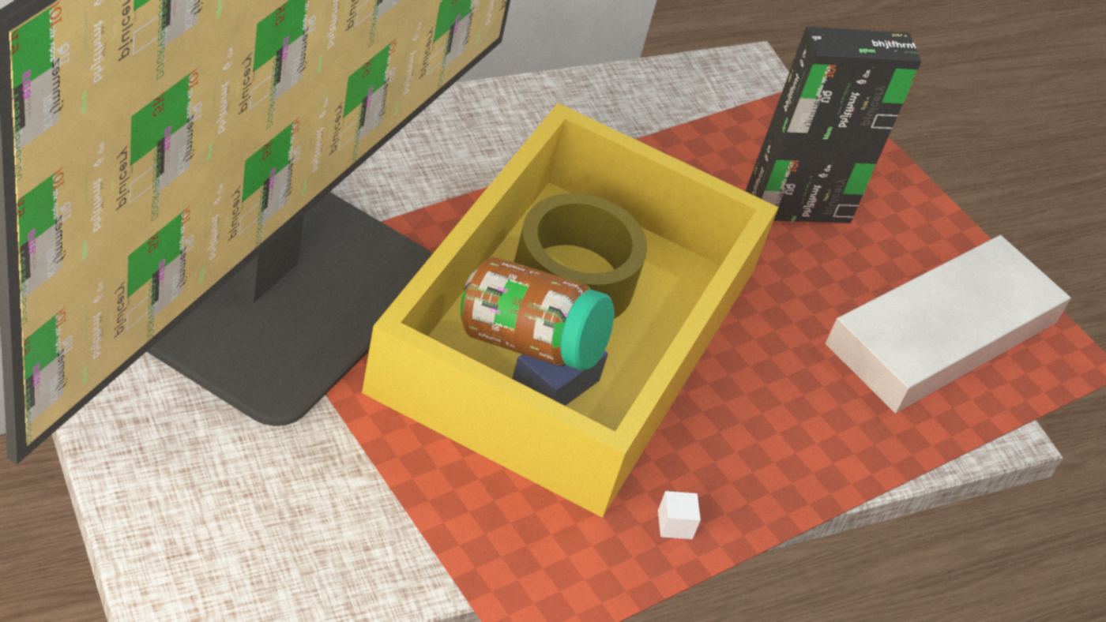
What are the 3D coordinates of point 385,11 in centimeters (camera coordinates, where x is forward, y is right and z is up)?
(126.1, -11.8, 21.0)

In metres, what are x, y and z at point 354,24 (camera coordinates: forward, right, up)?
(1.228, -0.136, 0.196)

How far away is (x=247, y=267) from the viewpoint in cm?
132.7

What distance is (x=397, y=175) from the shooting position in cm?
148.9

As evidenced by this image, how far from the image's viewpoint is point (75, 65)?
0.951m

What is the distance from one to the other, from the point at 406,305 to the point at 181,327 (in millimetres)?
172

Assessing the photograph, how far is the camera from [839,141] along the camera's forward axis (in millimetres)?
1474

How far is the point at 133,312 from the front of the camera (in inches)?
45.67

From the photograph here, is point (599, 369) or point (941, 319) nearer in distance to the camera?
point (599, 369)

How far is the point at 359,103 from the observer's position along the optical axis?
1304mm

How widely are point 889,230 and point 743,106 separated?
0.182m

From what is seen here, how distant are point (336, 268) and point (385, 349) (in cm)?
13.3

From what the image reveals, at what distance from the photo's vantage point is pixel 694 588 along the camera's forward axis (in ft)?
6.750

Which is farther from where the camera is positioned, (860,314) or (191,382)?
(860,314)

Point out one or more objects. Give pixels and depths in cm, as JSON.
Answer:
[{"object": "box", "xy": [946, 322], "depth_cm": 144.5}]

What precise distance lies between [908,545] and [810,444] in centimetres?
83.8

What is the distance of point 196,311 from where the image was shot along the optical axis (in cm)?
133.4

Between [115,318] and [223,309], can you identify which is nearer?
[115,318]
